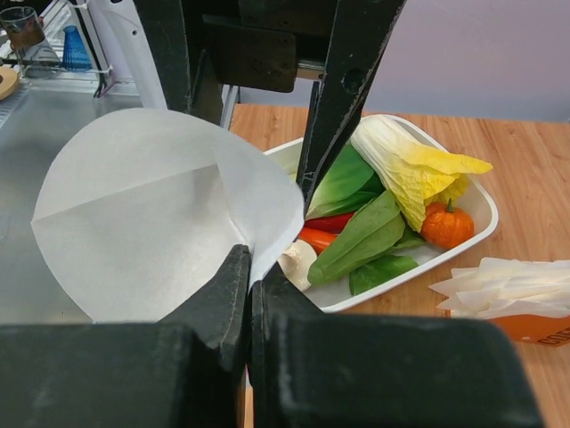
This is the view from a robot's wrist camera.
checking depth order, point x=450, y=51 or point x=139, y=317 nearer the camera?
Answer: point x=139, y=317
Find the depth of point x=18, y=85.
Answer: 81.1 cm
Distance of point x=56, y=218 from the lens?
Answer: 13.8 cm
